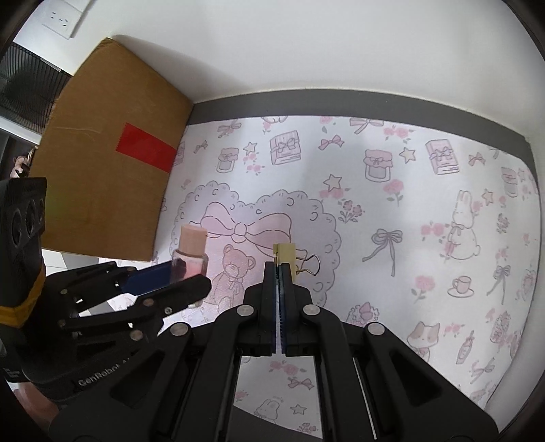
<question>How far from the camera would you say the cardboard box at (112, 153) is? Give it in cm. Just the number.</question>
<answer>20.7</answer>
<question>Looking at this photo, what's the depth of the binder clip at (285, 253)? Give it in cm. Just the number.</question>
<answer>14.9</answer>
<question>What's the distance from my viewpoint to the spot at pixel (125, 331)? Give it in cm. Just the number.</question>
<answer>7.1</answer>
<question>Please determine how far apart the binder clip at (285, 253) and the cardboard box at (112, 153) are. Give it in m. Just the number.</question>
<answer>0.253</answer>
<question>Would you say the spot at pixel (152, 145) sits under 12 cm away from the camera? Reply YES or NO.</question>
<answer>NO</answer>
